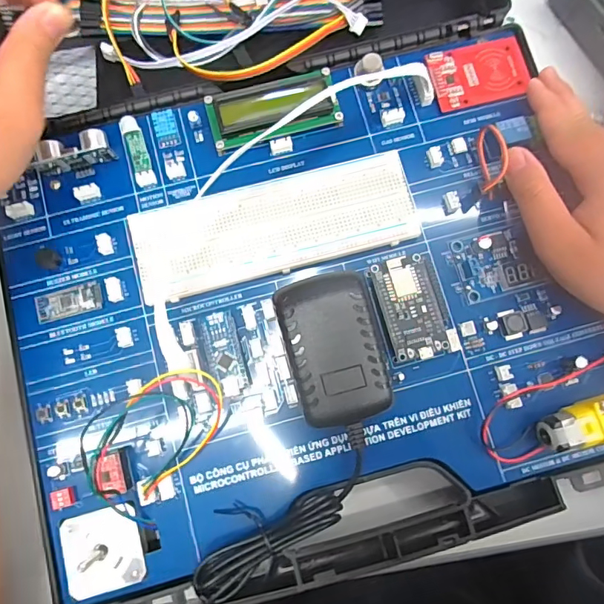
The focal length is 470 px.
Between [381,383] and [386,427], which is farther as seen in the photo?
[386,427]

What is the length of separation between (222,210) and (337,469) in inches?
6.45

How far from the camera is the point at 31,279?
27.5cm

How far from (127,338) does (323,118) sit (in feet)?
0.58

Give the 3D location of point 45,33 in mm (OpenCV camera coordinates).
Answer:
(-122, -128, 223)

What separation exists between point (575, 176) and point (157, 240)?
234 millimetres

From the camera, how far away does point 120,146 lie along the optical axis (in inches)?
11.33

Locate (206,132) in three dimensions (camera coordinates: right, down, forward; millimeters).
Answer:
(-60, -106, 292)

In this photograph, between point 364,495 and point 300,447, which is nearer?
point 300,447

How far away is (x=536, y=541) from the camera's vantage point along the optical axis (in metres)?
0.29

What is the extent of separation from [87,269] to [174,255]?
0.181ft

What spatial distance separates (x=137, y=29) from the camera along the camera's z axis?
1.057 ft

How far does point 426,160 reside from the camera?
0.955 feet

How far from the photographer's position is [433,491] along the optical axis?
296 mm

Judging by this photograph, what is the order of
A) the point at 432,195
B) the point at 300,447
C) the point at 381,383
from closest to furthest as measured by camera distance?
the point at 381,383 → the point at 300,447 → the point at 432,195

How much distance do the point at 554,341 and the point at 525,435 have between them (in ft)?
0.19

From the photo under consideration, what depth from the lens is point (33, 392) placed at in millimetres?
267

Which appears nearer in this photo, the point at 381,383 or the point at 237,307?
the point at 381,383

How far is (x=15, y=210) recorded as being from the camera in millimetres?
280

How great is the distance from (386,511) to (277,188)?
0.21m

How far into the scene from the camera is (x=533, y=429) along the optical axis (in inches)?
10.36

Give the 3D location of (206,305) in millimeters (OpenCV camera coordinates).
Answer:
(-57, 2, 278)

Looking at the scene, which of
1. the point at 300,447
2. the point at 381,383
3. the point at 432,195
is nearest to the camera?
the point at 381,383
